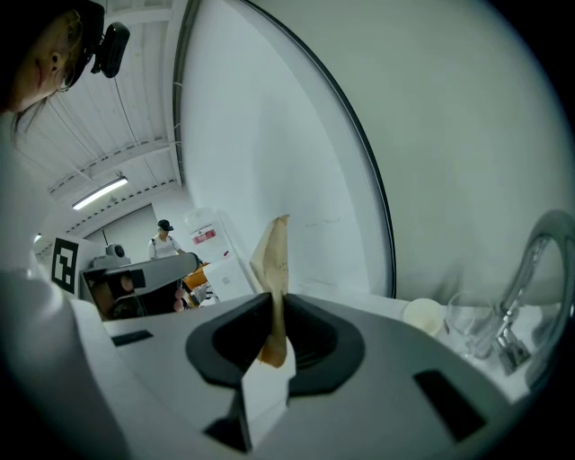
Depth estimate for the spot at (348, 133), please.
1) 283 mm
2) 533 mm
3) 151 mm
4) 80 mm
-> 1
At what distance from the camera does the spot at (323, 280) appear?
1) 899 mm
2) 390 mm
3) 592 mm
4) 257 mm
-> 2
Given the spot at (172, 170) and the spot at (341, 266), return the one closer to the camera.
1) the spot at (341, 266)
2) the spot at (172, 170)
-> 1
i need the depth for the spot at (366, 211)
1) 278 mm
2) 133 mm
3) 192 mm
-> 1
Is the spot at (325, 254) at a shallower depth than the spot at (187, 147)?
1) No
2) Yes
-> 2
